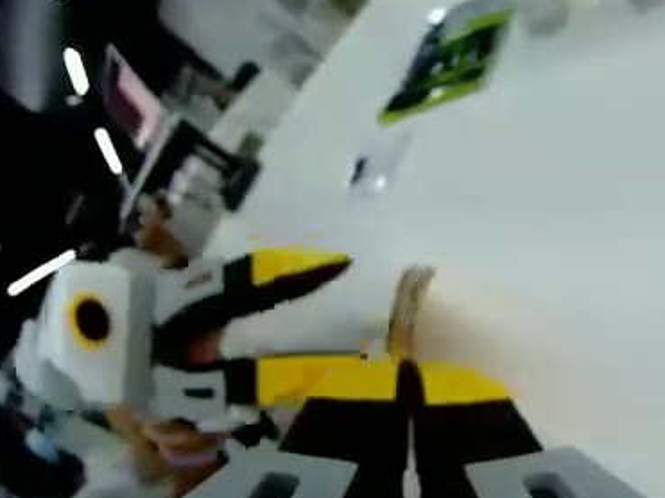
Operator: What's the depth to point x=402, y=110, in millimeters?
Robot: 381
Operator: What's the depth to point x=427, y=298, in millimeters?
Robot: 229
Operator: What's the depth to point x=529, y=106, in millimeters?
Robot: 228
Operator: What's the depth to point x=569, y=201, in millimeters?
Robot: 173
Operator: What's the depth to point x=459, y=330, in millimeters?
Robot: 198
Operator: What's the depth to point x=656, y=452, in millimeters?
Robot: 89
